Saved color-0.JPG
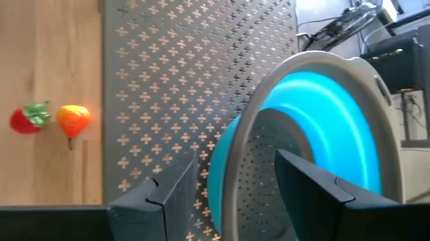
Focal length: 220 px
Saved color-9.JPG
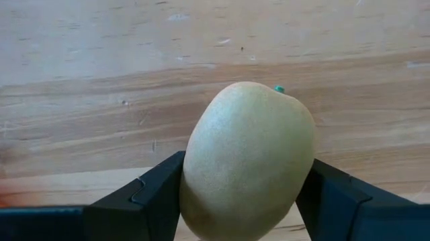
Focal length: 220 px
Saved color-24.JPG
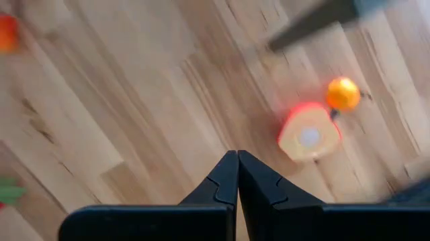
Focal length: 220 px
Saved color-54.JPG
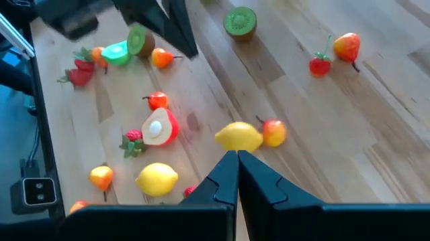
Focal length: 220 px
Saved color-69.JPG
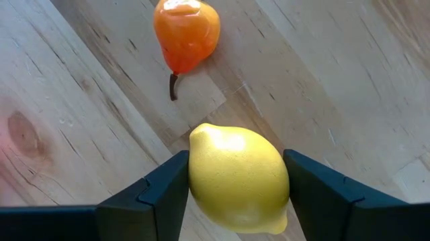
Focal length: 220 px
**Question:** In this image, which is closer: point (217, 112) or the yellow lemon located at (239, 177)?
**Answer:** yellow lemon located at (239, 177)

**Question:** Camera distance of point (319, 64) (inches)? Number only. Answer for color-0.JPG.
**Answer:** 6.4

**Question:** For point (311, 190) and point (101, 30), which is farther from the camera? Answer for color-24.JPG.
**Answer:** point (311, 190)

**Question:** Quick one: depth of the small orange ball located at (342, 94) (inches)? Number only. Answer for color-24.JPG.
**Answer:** 8.2

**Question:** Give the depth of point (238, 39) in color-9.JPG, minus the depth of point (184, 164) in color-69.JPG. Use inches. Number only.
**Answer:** 0.8

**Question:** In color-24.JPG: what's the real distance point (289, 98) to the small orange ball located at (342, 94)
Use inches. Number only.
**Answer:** 2.0

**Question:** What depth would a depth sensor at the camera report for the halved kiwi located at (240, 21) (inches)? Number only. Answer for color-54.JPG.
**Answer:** 12.5

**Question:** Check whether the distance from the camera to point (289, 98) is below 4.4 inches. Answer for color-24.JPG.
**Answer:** no

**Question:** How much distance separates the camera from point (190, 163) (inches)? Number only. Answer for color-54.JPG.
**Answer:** 12.2

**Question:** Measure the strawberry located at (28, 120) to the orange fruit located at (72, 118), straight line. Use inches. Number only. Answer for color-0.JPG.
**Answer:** 1.5

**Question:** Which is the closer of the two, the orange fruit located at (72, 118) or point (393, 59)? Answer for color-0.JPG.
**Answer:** orange fruit located at (72, 118)

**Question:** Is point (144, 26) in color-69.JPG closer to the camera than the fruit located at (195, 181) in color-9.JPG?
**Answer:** no

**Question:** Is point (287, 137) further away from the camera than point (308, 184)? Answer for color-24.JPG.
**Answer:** no

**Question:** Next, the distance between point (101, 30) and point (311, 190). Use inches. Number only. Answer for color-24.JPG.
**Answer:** 11.1

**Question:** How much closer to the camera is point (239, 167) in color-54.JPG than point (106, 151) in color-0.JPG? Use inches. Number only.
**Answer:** 2.5

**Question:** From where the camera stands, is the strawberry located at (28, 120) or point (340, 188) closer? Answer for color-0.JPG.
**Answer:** point (340, 188)

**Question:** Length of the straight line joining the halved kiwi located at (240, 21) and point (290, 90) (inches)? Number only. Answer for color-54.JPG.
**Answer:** 4.9

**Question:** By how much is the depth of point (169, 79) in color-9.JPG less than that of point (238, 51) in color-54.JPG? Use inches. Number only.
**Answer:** 8.9

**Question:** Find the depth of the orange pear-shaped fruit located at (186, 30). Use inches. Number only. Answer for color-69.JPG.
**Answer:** 3.7

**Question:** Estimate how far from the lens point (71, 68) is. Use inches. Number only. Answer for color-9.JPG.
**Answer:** 4.4

